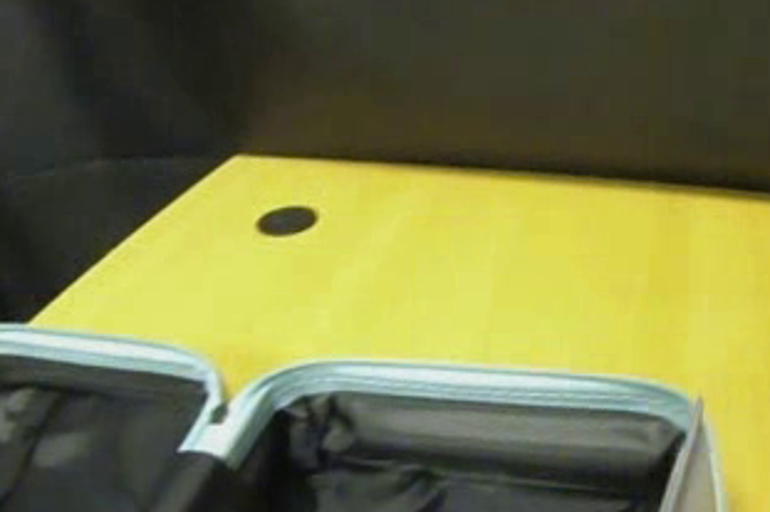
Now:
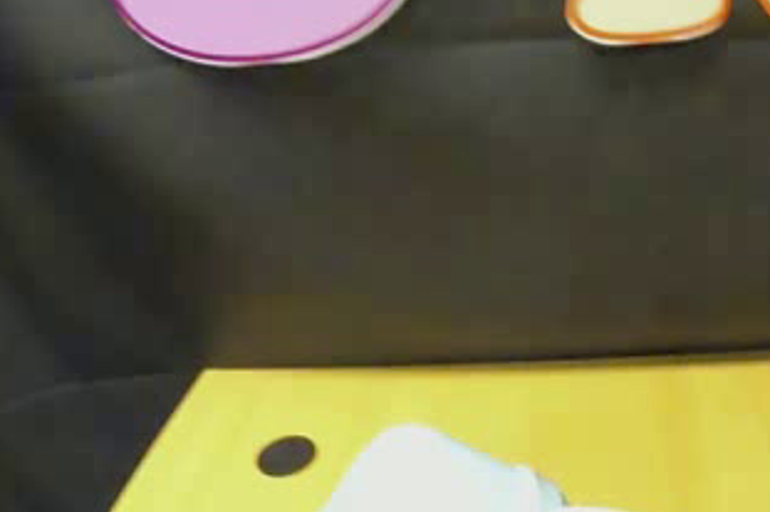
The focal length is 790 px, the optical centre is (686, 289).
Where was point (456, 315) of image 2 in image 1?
[476, 116]
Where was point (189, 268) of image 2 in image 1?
[238, 52]
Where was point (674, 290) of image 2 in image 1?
[688, 117]
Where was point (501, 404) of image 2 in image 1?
[501, 204]
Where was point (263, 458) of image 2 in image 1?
[264, 222]
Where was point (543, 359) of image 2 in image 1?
[553, 175]
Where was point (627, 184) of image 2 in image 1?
[656, 2]
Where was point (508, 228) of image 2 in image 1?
[538, 33]
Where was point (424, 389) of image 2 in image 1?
[432, 186]
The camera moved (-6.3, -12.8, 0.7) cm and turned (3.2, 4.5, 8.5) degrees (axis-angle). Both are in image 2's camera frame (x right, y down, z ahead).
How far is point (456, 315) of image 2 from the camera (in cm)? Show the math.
Same point in image 1: (476, 116)
Lens distortion: too large to triangulate
Depth ≈ 65.0 cm
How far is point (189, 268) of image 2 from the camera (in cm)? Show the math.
Same point in image 1: (238, 52)
Lens distortion: too large to triangulate
Depth ≈ 57.9 cm
